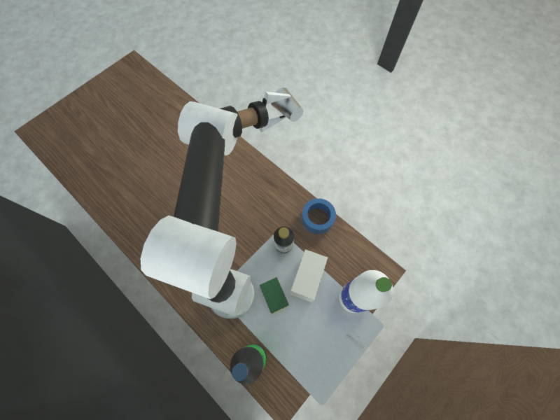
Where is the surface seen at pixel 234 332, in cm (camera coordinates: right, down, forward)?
(-13.6, 36.5, 89.6)

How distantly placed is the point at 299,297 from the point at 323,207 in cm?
30.5

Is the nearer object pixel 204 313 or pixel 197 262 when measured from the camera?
pixel 197 262

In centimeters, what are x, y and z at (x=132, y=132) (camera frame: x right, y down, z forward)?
(-56.9, -29.8, 116.3)

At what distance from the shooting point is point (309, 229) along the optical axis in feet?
3.232

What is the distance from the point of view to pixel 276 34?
2225mm

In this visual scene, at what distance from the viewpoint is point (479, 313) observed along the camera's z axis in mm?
1501

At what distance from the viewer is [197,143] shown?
64.8 cm

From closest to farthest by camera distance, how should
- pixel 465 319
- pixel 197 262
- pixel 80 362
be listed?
pixel 197 262
pixel 80 362
pixel 465 319

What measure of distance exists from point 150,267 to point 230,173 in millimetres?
666

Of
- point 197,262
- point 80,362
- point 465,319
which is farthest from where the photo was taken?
point 465,319

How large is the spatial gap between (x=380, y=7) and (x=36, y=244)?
2.678 metres

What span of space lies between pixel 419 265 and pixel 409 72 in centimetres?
134.2

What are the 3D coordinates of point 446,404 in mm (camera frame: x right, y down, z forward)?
(495, 576, 894)

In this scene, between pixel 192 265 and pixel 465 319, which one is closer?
pixel 192 265

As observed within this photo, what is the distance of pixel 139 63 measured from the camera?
1.293m

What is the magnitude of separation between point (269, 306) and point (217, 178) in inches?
18.15

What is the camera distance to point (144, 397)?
93.7 centimetres

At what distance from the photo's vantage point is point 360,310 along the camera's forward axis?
31.35 inches

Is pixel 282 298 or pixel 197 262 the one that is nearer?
pixel 197 262

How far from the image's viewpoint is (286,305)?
0.890 metres

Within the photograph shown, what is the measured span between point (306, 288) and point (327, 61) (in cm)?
181.3

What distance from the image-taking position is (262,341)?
34.81 inches
